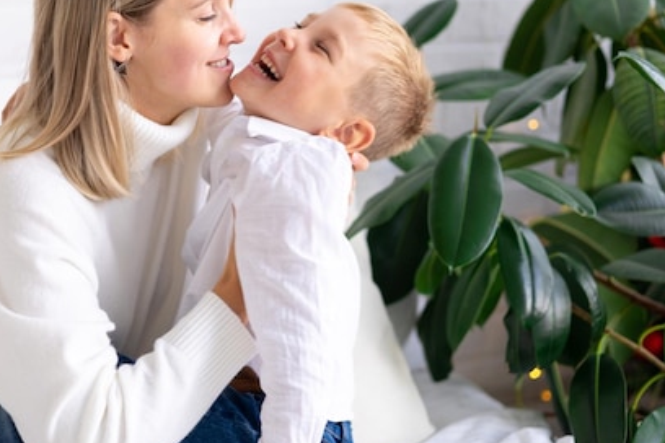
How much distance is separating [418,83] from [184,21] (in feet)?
1.00

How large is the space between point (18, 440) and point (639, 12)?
120 centimetres

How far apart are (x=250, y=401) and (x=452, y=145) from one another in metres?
0.53

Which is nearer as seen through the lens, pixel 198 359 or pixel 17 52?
pixel 198 359

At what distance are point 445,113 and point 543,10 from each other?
0.97 ft

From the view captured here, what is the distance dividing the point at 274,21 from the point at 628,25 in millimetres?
630

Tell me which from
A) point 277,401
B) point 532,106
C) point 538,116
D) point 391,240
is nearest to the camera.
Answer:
point 277,401

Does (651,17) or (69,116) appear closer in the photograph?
(69,116)

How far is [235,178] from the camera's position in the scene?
57.6 inches

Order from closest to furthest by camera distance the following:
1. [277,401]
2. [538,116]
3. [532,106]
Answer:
1. [277,401]
2. [532,106]
3. [538,116]

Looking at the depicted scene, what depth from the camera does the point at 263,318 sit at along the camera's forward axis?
52.8 inches

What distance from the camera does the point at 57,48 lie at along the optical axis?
4.75ft

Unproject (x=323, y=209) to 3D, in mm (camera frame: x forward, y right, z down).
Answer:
(1359, -9, -13)

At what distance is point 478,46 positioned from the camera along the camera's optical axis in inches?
101

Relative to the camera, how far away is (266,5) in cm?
231

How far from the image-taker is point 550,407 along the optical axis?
2.63m

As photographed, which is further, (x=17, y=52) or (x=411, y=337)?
(x=411, y=337)

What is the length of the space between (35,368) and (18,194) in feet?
0.64

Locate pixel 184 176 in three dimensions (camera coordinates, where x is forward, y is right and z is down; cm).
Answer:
(163, -19, -6)

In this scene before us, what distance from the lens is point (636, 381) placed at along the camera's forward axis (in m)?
2.31

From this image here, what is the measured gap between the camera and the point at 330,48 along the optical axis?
1.54 m

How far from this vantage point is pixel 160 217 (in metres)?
1.61

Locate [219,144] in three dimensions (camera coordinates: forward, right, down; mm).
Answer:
(1559, -137, -94)
